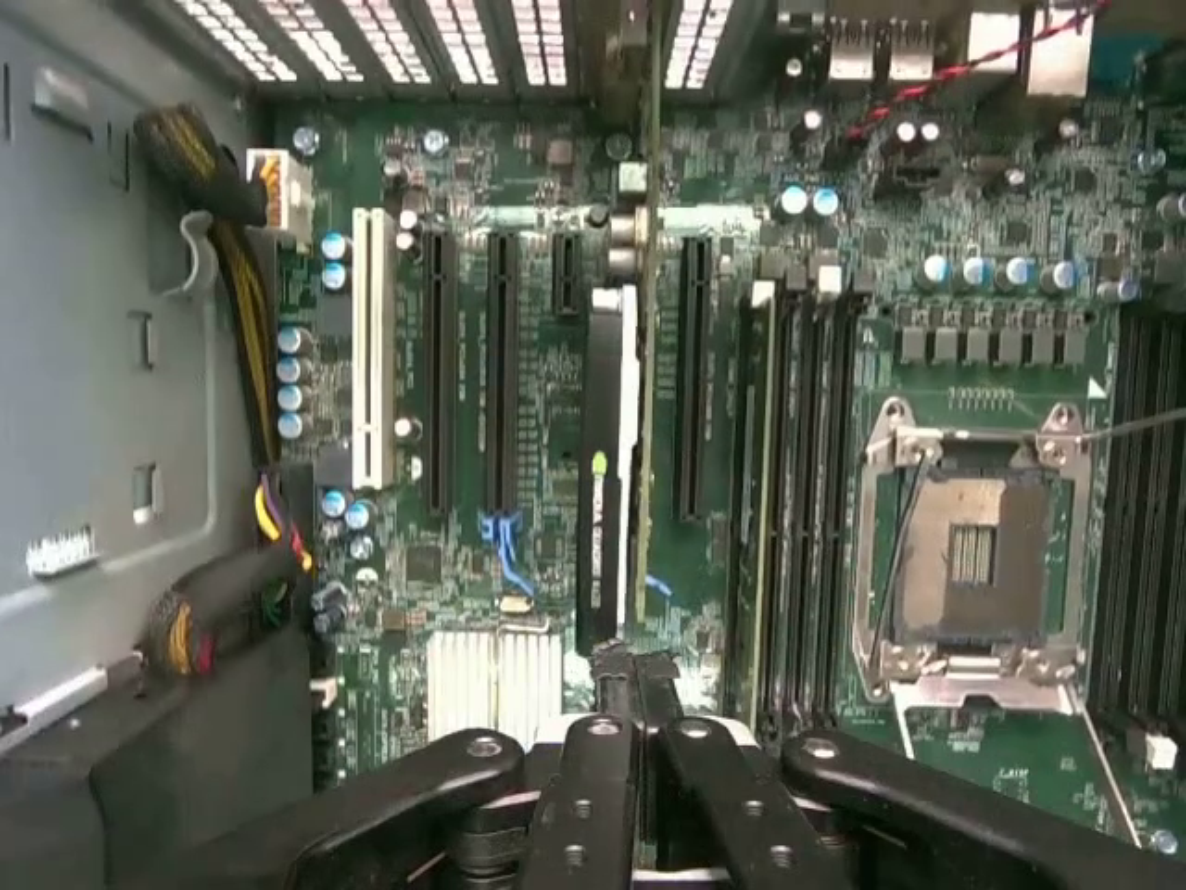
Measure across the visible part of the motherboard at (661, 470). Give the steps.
Physical size ~ 26.2 cm
Edges: (315, 470), (1112, 470)
Apparent size = 1112 - 315 = 797 px
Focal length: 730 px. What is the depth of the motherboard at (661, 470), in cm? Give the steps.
Distance from the camera = focal length * physical size / apparent size = 730 * 26.2 / 797 = 24.0 cm
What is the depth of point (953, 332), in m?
0.229
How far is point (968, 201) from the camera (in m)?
0.232
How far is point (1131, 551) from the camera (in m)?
0.240
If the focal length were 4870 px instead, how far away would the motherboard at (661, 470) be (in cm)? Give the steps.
Distance from the camera = focal length * physical size / apparent size = 4870 * 26.2 / 797 = 160.1 cm
